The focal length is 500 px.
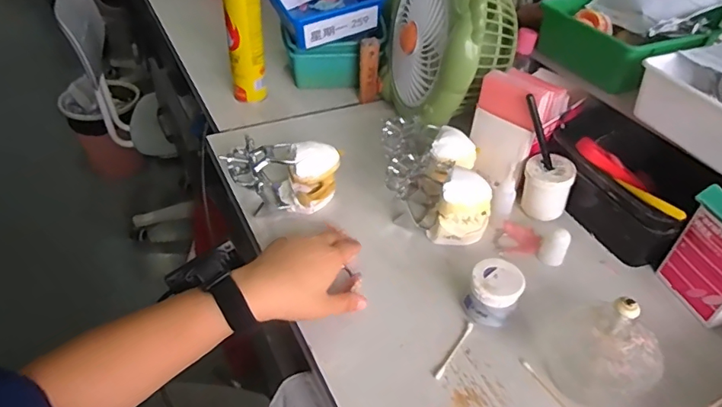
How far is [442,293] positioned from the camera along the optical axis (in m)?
0.530

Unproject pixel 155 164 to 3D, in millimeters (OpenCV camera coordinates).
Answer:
(-760, -145, 1865)

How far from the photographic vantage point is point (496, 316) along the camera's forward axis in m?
0.491

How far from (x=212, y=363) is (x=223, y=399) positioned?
9.4 cm

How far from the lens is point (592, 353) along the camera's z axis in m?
0.413

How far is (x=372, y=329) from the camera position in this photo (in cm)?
49.4

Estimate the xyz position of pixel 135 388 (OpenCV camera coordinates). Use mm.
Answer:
(-186, 153, 417)

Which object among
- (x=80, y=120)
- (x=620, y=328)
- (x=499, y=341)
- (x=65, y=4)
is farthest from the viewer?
(x=80, y=120)

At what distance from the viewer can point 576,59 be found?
0.644 m

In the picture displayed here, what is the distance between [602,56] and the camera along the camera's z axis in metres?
0.605

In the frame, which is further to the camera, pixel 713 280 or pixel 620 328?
pixel 713 280

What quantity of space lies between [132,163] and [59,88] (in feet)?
1.122

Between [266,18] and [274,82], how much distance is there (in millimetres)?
116

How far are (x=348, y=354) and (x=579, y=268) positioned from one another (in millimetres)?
287

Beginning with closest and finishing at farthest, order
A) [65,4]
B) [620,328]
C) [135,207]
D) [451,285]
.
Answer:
[620,328] → [451,285] → [65,4] → [135,207]

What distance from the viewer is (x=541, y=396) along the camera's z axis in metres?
0.445

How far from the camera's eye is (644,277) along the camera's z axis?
56.5cm

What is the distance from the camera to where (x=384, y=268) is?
0.557 m

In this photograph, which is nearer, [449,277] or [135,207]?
[449,277]

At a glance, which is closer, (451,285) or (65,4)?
(451,285)

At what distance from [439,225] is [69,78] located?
1.656 metres

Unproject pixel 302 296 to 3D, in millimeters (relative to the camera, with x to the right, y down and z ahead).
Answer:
(-52, 83, 448)

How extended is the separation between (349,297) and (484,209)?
189mm
